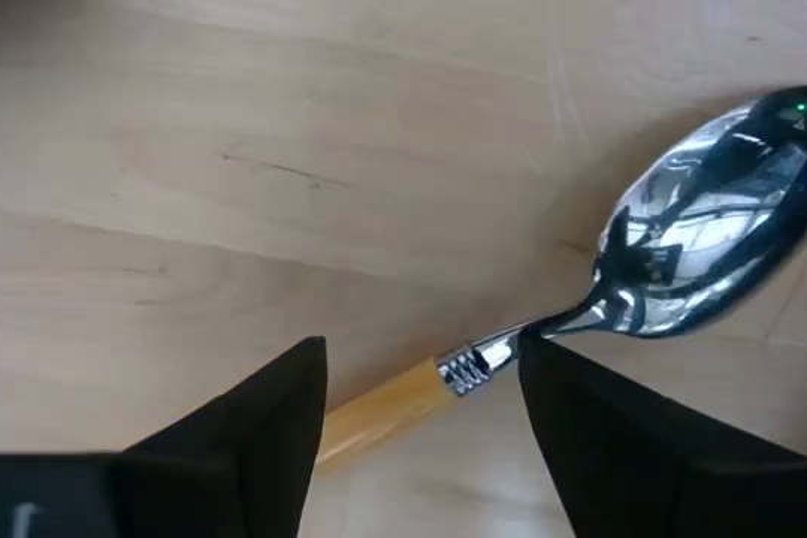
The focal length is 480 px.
Q: A person stands opposite the camera, facing it. Is 'reach right from the yellow handle @ (381,411)' the right advice for getting the spoon @ (688,166)? Return JSON.
A: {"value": "no"}
Q: From the camera's view, does putting your hand on the right side of the spoon @ (688,166) and pushing move the spoon @ (688,166) toward the yellow handle @ (381,411)? Return JSON.
A: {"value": "yes"}
